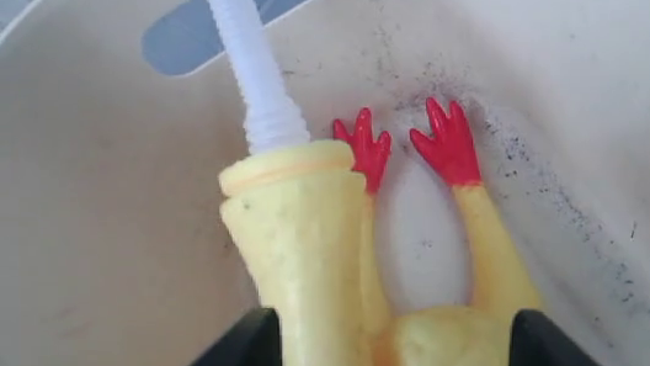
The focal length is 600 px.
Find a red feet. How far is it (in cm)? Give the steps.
Position in the image: (448, 149)
Opposite edges: (416, 149), (472, 137)
Size in the image = √((472 − 416)² + (149 − 137)²) = 57 px
Real size ≈ 2.5 cm
Depth = focal length × real size / size in the image = 600 × 2.5 / 57 = 26.3 cm
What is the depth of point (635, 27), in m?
0.17
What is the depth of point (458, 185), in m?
0.26
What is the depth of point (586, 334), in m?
0.24
